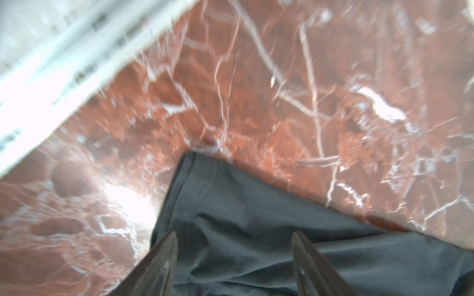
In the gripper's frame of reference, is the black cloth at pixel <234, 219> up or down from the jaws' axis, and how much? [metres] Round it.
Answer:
down 0.06 m
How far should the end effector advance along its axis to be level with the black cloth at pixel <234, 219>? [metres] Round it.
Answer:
roughly 0.07 m
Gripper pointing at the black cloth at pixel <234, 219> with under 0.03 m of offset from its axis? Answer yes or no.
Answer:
no
